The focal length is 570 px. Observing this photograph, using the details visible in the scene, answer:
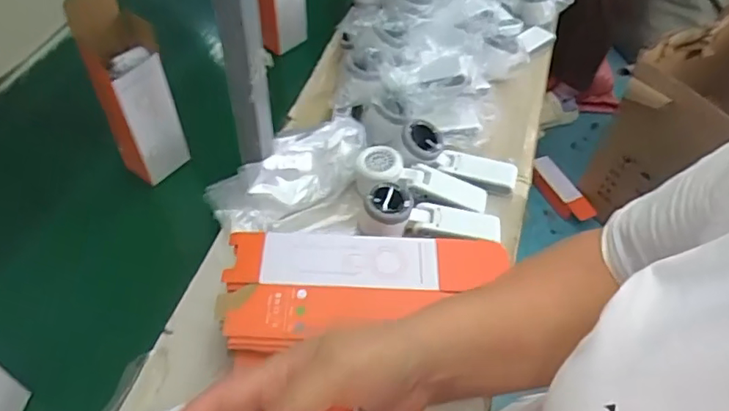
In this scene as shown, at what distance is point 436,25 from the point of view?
2.550 feet

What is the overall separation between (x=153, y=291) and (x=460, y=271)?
22.91 inches

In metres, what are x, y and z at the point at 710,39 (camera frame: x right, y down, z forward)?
(0.894, -0.430, 1.466)

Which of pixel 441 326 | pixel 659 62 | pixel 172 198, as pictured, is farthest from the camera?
pixel 659 62

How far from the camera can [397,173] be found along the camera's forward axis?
69.0 cm

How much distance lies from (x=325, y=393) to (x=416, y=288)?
0.991 ft

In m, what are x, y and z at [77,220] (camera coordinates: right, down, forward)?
(-0.443, 0.023, 0.875)

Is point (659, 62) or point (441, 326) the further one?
point (659, 62)

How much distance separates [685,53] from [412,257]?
122.1 centimetres

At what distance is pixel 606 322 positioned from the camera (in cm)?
24.9

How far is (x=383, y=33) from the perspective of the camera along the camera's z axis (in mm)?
747

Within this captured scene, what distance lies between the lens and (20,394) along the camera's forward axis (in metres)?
0.549

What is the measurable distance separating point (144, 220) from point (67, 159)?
0.143m

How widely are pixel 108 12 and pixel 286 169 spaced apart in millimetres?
254

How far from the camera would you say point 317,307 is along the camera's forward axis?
535 mm

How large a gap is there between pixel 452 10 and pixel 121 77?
0.465m

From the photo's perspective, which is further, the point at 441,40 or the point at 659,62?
the point at 659,62

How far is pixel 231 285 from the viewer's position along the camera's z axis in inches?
21.55

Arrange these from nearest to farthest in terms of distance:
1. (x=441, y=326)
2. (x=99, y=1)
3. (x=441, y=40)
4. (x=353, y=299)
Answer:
(x=441, y=326) < (x=353, y=299) < (x=99, y=1) < (x=441, y=40)

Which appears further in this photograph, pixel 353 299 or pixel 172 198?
pixel 172 198

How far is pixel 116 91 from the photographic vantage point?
24.11 inches

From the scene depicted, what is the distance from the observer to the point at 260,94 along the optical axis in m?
0.577

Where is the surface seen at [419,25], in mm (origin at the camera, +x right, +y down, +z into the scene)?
(74, -244, 768)
